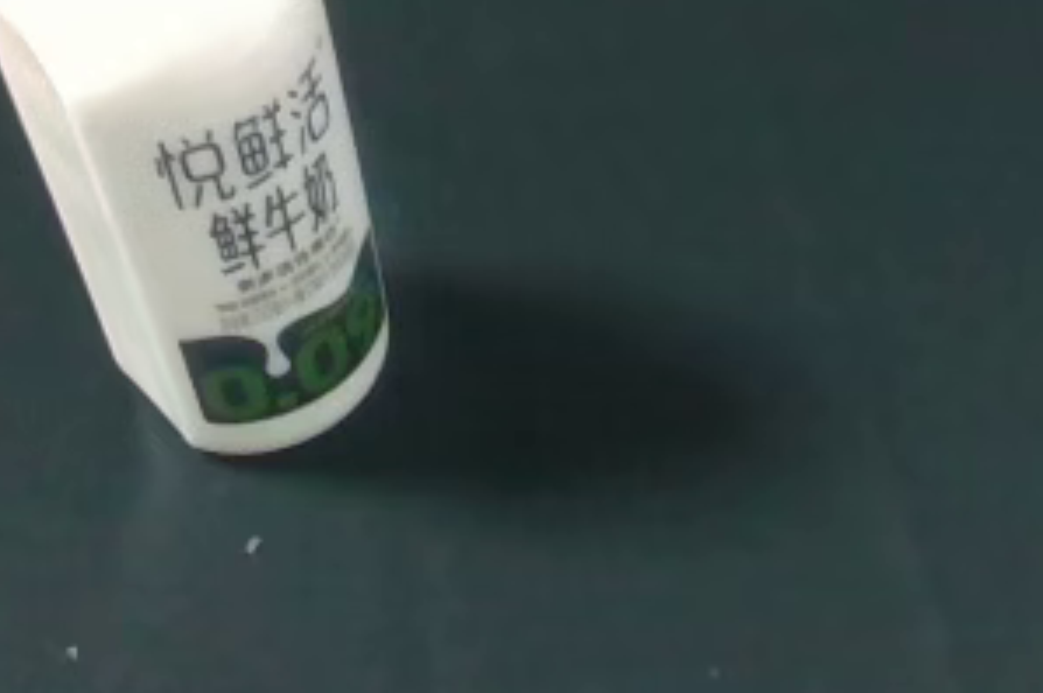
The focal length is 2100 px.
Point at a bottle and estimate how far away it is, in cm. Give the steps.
Pixel: (159, 29)
Opposite edges: (27, 129), (323, 11)
Apparent span = √((323 − 27)² + (129 − 11)²) = 319 px
True span ≈ 5.8 cm
Distance from the camera = focal length × true span / apparent span = 2100 × 5.8 / 319 = 38.2 cm
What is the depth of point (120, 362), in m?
0.458
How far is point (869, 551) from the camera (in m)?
0.437
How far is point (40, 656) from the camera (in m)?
0.422
